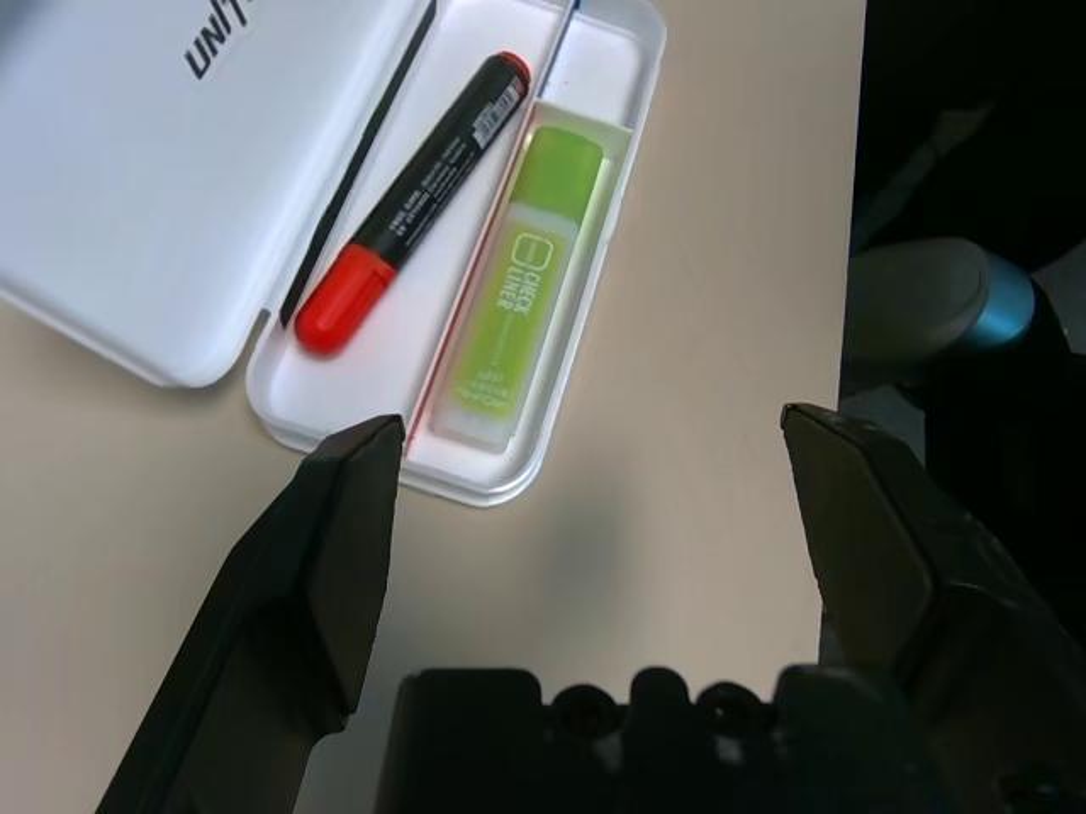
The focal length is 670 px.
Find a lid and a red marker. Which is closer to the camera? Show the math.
Lid: pixel (560, 170), depth ≈ 23.0 cm
Red marker: pixel (397, 224), depth ≈ 20.6 cm
Comparison: 20.6 < 23.0
Closer: red marker
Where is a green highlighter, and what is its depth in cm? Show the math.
Location: (492, 372)
Opposite edges: (483, 276), (556, 300)
Apparent size = √((556 − 483)² + (300 − 276)²) = 77 px
True size ≈ 2.4 cm
Distance = focal length × true size / apparent size = 670 × 2.4 / 77 = 20.9 cm
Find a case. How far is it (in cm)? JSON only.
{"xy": [197, 151], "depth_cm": 17.0}
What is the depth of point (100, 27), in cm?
14.2
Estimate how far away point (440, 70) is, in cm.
24.4
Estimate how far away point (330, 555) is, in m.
0.086
